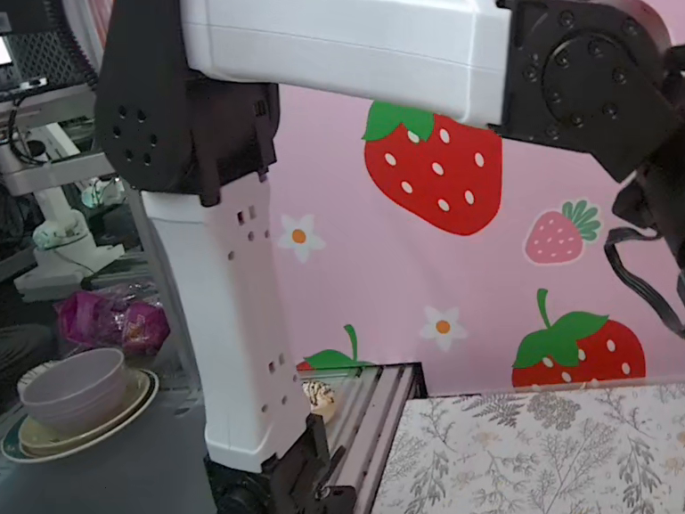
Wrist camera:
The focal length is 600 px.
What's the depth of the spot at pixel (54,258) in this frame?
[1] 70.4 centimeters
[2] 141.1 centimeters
2
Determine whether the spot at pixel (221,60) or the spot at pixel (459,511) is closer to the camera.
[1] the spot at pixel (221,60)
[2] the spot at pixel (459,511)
1
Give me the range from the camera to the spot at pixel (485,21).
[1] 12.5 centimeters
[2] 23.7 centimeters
2
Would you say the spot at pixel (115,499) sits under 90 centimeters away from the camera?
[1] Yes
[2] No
1
